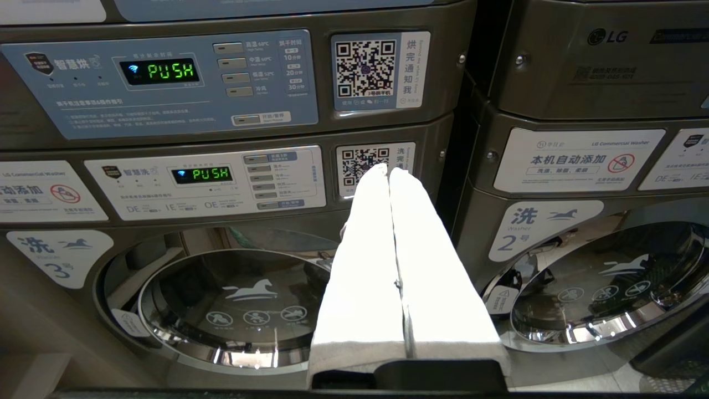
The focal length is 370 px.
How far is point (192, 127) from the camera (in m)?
0.407
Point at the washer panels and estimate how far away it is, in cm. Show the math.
Pixel: (205, 180)
Opposite edges: (103, 191), (323, 177)
Span in pixels = sqrt((323 - 103)^2 + (191 - 177)^2) = 220 px
Physical span ≈ 28.8 cm
Distance = focal length * physical span / span in pixels = 370 * 28.8 / 220 = 48.4 cm
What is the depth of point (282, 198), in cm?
49.9
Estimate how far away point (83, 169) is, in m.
0.446
